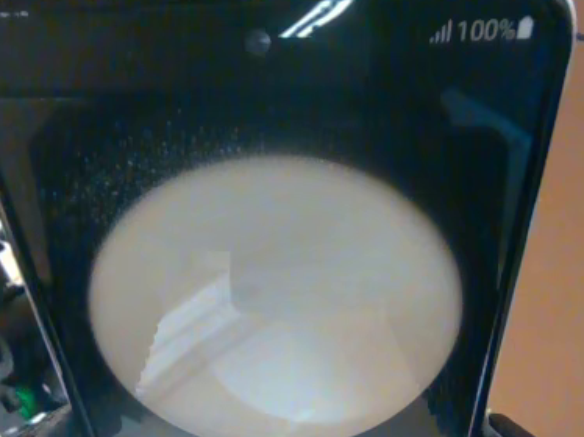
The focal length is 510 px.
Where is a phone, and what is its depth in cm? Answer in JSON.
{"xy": [261, 142], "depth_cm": 6.3}
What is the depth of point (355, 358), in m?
0.079
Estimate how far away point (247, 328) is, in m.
0.076
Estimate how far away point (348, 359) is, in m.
0.079
